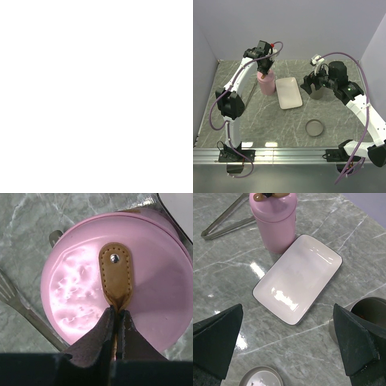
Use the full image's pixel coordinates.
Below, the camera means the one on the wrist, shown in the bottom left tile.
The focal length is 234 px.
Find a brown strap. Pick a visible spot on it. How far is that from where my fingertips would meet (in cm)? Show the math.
Where the fingertips would meet: pixel (119, 313), depth ≈ 14.9 cm
Brown strap: pixel (116, 276), depth ≈ 14.6 cm
Forward = object depth − fingertip depth = 14.6 − 14.9 = -0.3 cm
Right of the fingertips ≈ -0.2 cm
Down from the fingertips ≈ -2.4 cm
Total distance = √(forward² + right² + down²) = √((-0.3)² + (-0.2)² + (-2.4)²) = 2.4 cm
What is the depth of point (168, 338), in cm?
16.0
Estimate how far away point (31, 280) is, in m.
0.358
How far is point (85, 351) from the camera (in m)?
0.081
